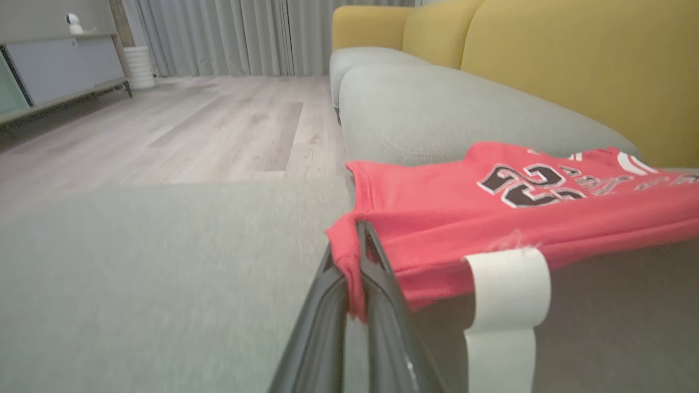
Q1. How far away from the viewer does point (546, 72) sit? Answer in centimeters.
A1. 85.0 cm

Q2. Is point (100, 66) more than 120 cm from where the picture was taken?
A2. yes

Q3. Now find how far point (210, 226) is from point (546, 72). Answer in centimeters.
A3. 104.6 cm

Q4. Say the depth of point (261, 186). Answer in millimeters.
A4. 292 mm

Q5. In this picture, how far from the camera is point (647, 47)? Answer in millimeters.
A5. 554 mm

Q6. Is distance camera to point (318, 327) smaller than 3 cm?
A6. no

